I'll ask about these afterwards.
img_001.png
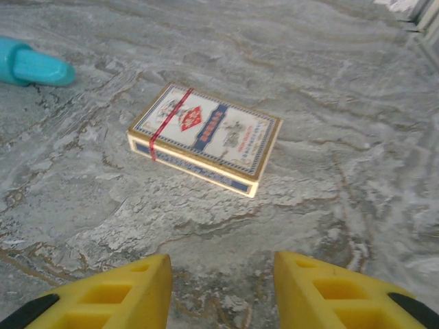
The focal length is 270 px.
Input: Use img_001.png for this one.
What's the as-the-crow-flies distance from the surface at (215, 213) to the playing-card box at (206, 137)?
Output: 4.8 cm.
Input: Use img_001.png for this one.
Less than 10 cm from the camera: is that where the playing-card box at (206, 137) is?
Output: No.
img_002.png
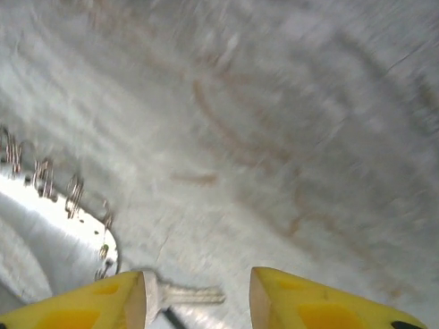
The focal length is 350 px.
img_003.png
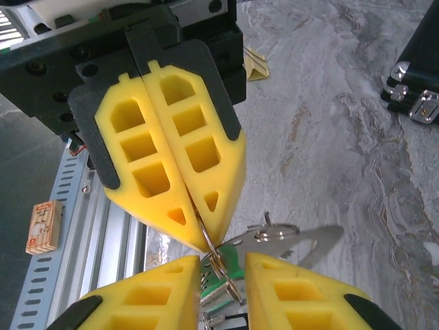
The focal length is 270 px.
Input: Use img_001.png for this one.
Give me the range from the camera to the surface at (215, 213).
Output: 16.0 cm.
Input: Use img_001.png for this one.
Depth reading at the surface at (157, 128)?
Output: 17.1 cm.
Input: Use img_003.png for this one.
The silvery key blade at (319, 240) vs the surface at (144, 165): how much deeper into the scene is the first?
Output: 18.8 cm.
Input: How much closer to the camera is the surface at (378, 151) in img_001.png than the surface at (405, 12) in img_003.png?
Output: 25.2 cm.
